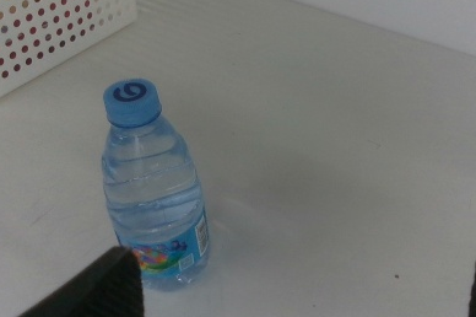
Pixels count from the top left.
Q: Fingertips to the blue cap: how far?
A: 219 mm
